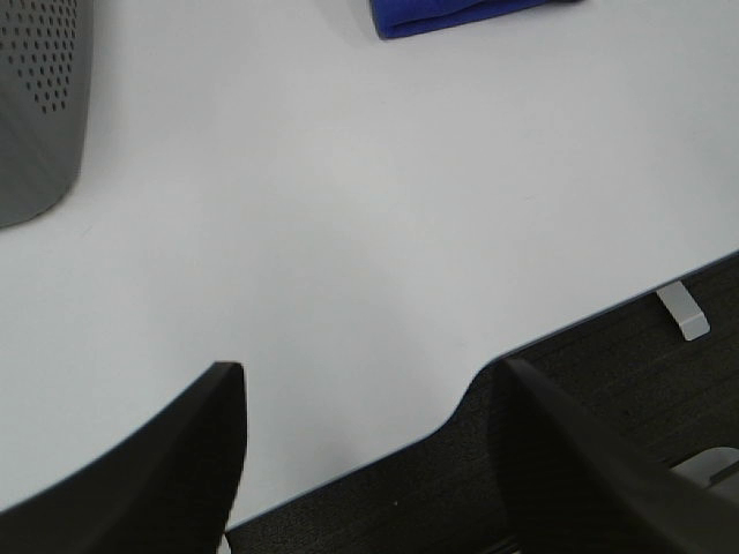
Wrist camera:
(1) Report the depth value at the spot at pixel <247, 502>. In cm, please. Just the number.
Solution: 30.8
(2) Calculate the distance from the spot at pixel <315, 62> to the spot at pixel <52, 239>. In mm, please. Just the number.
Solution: 226
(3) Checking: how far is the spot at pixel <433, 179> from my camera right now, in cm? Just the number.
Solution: 40.1
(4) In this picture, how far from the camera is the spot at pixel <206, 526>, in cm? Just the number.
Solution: 9.5
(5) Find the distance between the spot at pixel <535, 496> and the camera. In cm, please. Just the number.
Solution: 9.7
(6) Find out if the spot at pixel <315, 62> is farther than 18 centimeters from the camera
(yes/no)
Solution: Yes.
